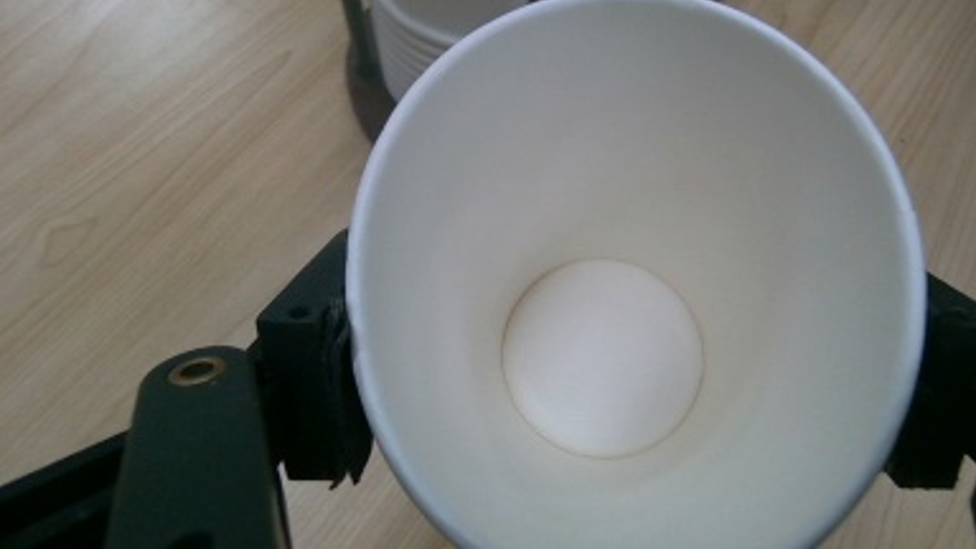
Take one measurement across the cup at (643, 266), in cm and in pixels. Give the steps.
Actual span ≈ 7.2 cm
Edge pixels: (349, 266), (923, 266)
Apparent span = 923 − 349 = 574 px
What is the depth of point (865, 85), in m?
0.249
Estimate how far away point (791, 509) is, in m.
0.064
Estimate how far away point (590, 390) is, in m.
0.124
